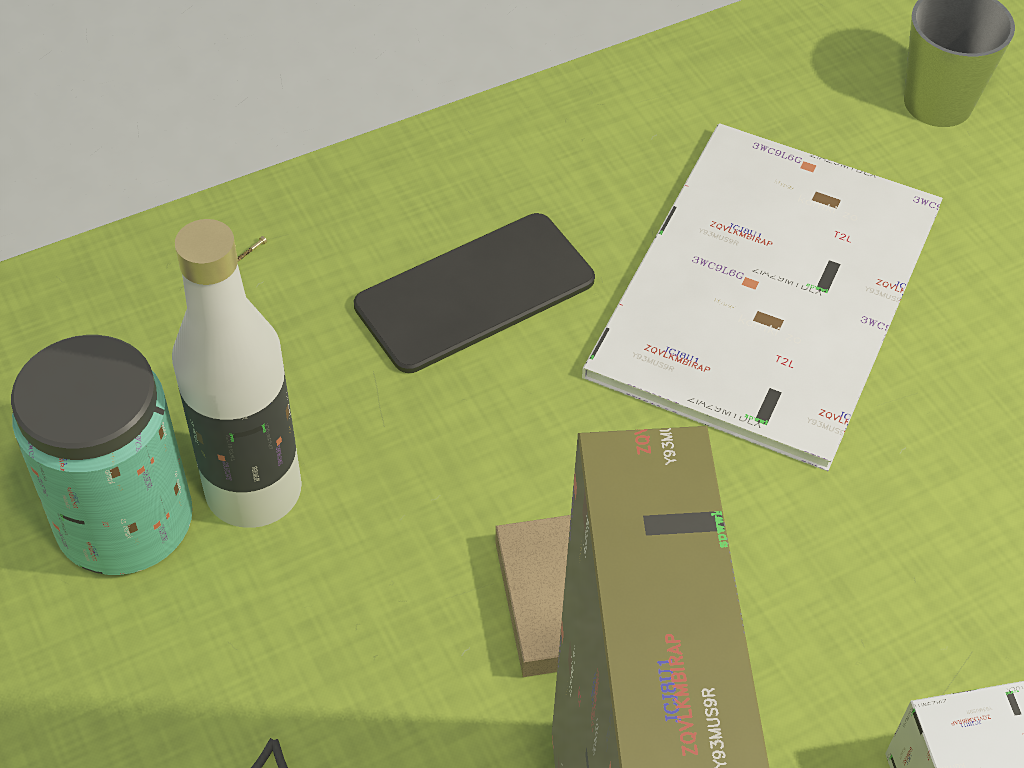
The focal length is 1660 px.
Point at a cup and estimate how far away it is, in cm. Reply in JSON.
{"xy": [946, 73], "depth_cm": 118.2}
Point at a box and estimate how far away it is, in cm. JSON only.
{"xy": [535, 587], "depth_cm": 97.3}
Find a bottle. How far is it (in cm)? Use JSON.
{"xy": [232, 385], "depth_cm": 90.4}
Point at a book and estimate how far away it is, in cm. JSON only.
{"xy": [766, 295], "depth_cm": 111.9}
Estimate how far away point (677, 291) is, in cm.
111.9
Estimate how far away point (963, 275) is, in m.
1.148
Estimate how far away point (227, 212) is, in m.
1.170
